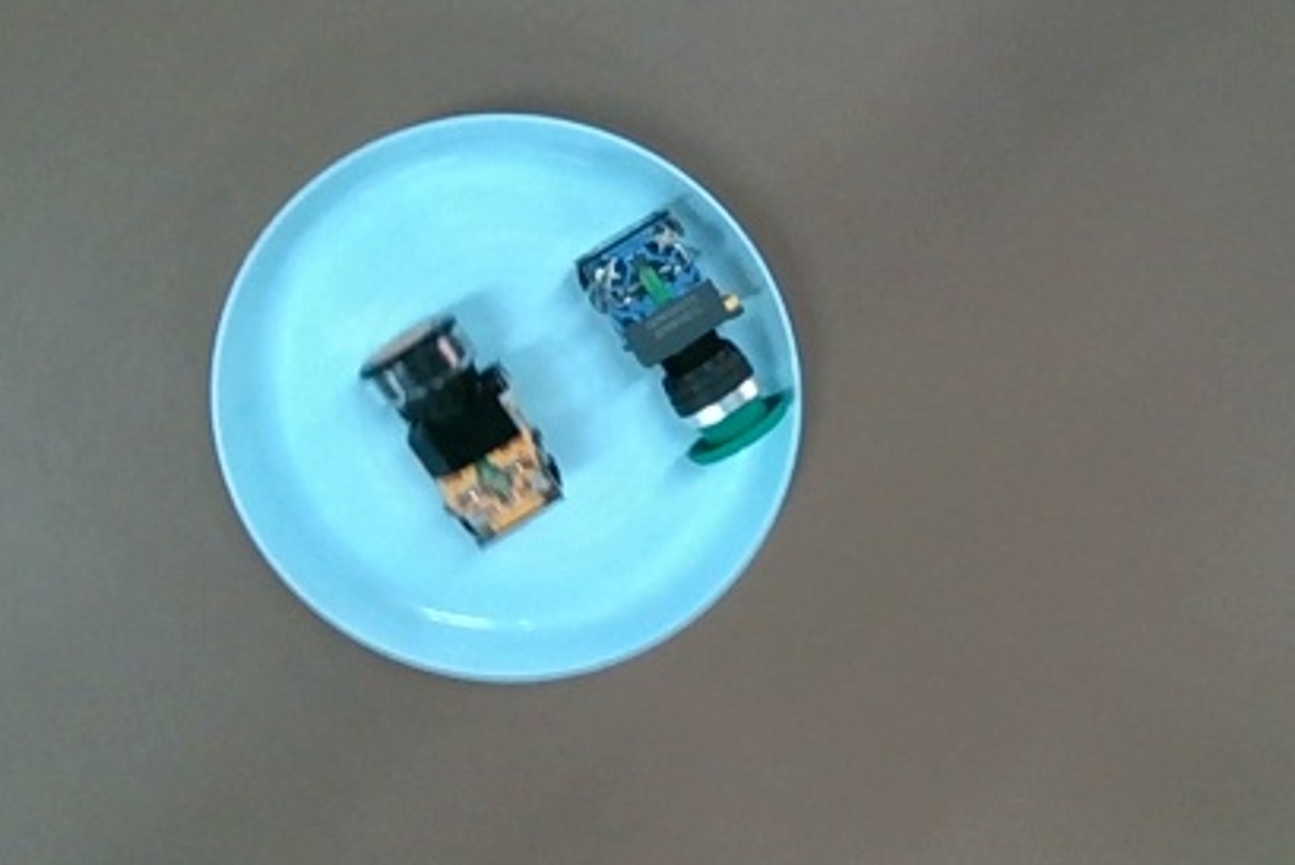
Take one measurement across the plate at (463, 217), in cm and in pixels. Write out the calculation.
Actual span ~ 18.5 cm
Opposite edges: (506, 115), (506, 679)
Apparent span = 679 - 115 = 564 px
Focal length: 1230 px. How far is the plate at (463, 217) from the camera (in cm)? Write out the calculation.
Depth = focal length * actual span / apparent span = 1230 * 18.5 / 564 = 40.3 cm
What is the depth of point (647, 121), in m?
0.396
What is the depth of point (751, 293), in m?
0.409
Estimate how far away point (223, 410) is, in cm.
37.4
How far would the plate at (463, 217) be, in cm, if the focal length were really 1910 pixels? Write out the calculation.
Depth = focal length * actual span / apparent span = 1910 * 18.5 / 564 = 62.7 cm
